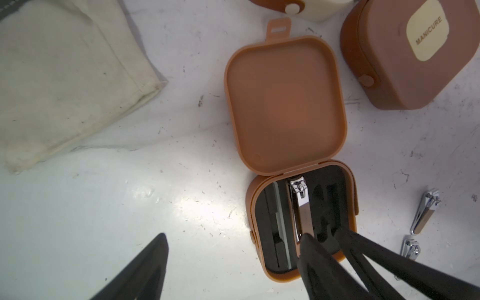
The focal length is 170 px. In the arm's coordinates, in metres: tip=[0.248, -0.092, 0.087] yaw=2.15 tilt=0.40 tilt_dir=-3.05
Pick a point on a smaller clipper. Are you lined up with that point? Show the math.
Smaller clipper: pixel (410, 249)
Where the gripper would land: (222, 193)
Gap right in the image: about 0.235 m
Gap up in the image: about -0.083 m
Image right, in the arm's axes = (cos(yaw), sin(yaw)) = (cos(2.15), sin(2.15)) = (-0.547, 0.837)
Image up, in the arm's axes = (-sin(yaw), cos(yaw)) = (-0.837, -0.547)
Move = gap right * image right + gap up * image up = 0.235 * (-0.547, 0.837) + (-0.083) * (-0.837, -0.547) = (-0.059, 0.242) m
Target = tip + move = (0.248, -0.092) + (-0.059, 0.242) = (0.189, 0.150) m
Length of the move = sqrt((-0.059)^2 + 0.242^2) = 0.249 m
Lined up (within 0.02 m)? 0.249 >= 0.02, so no
